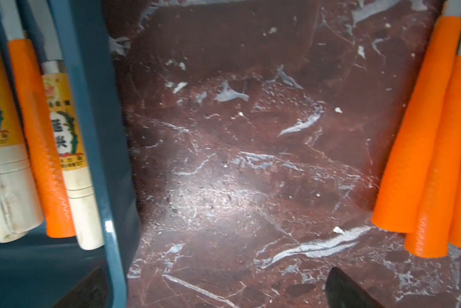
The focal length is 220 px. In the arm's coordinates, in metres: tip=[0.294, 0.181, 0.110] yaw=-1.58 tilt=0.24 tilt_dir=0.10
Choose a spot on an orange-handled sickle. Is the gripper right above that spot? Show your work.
Orange-handled sickle: at (412, 149)
Going straight down, the gripper lands at: (220, 188)
Gap right in the image ~ 0.141 m
Gap up in the image ~ 0.038 m
Image right, in the arm's axes = (cos(yaw), sin(yaw)) = (cos(-1.58), sin(-1.58)) = (-0.009, -1.000)
Image up, in the arm's axes = (-sin(yaw), cos(yaw)) = (1.000, -0.009)
Move = gap right * image right + gap up * image up = 0.141 * (-0.009, -1.000) + 0.038 * (1.000, -0.009) = (0.037, -0.141) m
New position = tip + move = (0.294, 0.181) + (0.037, -0.141) = (0.331, 0.040) m
Distance to move = sqrt(0.037**2 + (-0.141)**2) = 0.146 m
Lined up (within 0.02 m)? 0.146 >= 0.02, so no
